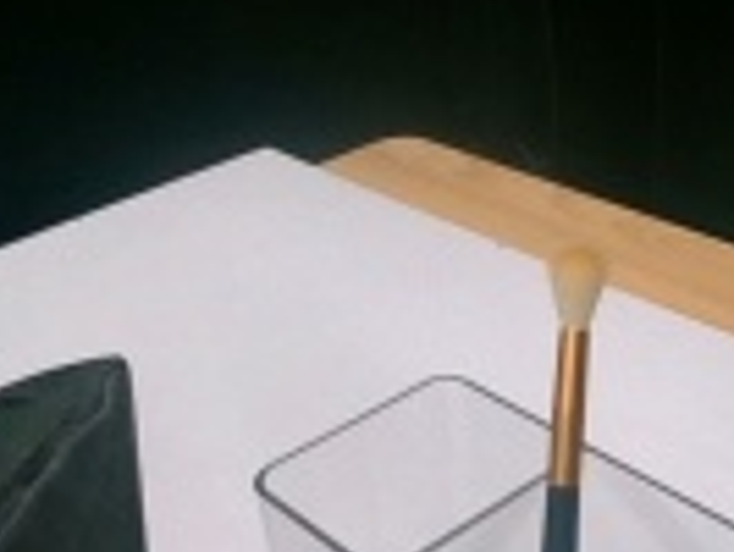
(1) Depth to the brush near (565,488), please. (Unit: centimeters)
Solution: Looks like 26 cm.
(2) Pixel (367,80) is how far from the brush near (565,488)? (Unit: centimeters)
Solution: It's about 114 cm.
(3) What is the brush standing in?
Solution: A clear container
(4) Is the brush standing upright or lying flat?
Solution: Upright
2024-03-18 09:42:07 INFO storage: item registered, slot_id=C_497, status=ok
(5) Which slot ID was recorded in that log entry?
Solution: C_497
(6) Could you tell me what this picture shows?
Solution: A makeup-style brush stands in a clear container on a white surface, with a wooden board behind and a dark green object at the left.
